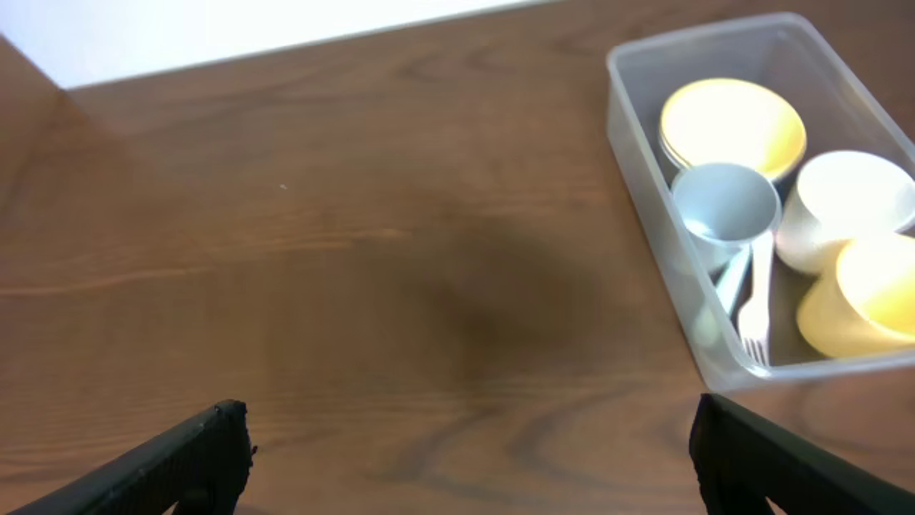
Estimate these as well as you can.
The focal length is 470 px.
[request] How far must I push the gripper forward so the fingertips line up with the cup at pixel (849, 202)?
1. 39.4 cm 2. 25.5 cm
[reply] 2
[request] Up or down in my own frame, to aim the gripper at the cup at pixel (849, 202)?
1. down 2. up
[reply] 1
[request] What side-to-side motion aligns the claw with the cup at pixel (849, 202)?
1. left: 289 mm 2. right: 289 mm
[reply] 2
